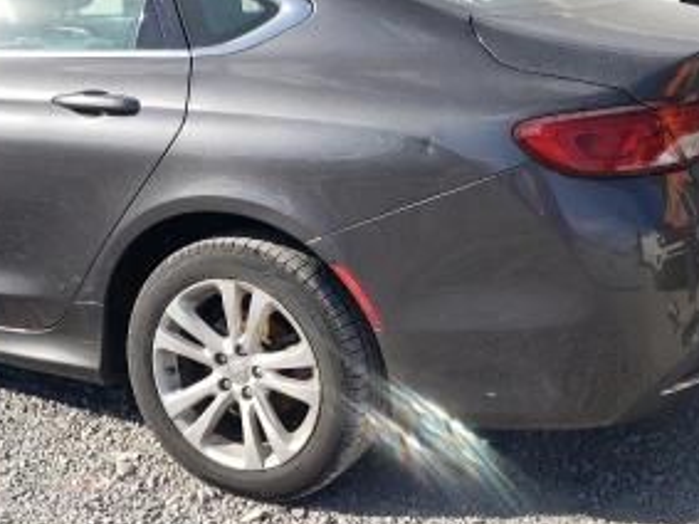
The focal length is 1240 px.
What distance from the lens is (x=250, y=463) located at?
3244 mm

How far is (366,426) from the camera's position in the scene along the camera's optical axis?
3.10m

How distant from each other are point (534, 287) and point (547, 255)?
8 cm

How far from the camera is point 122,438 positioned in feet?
12.0

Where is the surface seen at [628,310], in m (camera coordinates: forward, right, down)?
(2.85, 0.62, 0.11)

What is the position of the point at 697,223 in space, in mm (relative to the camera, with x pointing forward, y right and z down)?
(2943, 801, -90)

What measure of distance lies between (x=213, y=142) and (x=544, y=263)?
88cm

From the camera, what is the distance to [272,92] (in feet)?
10.1

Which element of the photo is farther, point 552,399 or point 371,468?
point 371,468

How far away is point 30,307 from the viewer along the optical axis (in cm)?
347

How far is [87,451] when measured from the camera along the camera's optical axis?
3559 millimetres

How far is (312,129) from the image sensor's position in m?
3.02

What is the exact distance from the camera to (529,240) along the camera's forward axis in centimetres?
284

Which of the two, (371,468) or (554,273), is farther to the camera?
(371,468)

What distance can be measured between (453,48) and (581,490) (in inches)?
49.4

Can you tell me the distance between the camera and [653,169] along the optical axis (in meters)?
2.86

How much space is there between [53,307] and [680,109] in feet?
5.70

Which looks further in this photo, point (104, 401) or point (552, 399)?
point (104, 401)

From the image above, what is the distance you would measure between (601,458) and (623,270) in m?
0.92

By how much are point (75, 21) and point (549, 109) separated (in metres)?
1.41

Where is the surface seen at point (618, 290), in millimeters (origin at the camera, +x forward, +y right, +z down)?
(2837, 598, 62)
